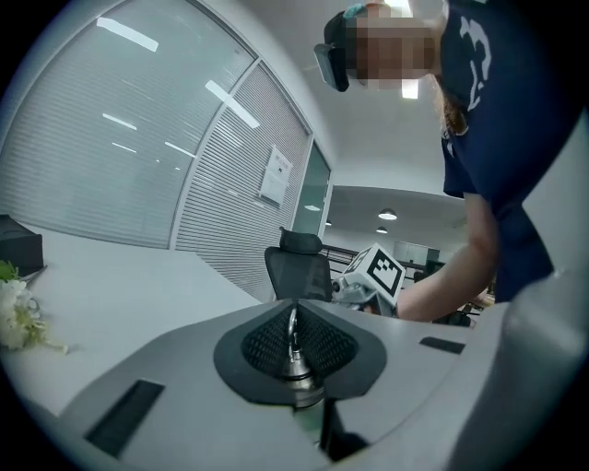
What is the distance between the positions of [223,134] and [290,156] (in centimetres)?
76.0

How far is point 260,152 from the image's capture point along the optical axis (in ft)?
3.259

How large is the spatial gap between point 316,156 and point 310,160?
226 mm

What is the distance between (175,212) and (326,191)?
7.302 feet

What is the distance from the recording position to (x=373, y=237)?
409.2 cm

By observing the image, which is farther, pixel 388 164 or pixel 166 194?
pixel 388 164

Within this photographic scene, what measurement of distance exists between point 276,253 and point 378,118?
128.06 inches

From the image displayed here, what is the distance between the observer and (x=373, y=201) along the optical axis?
3572 millimetres

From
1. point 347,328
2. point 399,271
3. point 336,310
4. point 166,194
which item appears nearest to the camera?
point 347,328

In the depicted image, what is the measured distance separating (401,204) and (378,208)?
0.678 metres

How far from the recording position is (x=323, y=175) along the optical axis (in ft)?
6.944

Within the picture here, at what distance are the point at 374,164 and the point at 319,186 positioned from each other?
125.5 cm

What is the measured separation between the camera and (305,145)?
150.8 cm

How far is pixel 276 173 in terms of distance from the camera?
116.0 cm

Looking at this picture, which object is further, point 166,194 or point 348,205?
point 348,205

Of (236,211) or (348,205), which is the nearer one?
(236,211)

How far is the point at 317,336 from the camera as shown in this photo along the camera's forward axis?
79mm

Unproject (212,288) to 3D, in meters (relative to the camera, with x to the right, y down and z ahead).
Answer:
(-0.265, 0.171, 0.398)

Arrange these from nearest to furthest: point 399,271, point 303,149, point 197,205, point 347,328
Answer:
1. point 347,328
2. point 399,271
3. point 197,205
4. point 303,149

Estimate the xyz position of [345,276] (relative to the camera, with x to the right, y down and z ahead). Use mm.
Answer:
(74, 60, 193)

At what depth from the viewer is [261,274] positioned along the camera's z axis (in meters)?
1.285

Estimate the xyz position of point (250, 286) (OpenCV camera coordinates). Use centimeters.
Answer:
(-39.8, 45.9, 118.5)

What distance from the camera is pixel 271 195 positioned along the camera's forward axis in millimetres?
1172
